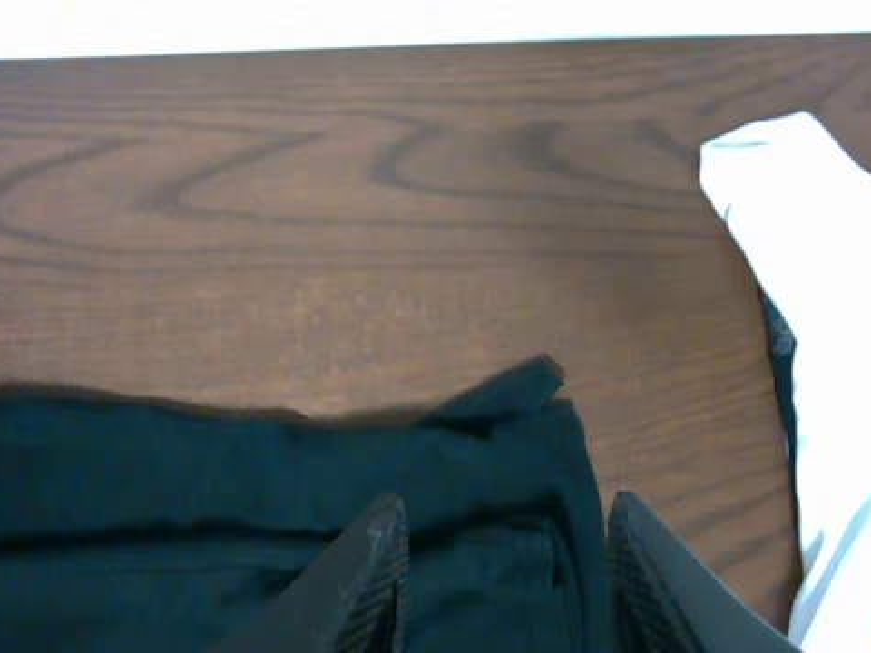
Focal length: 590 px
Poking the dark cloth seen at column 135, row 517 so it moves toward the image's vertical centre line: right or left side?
Left
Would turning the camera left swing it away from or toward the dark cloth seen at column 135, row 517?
Toward
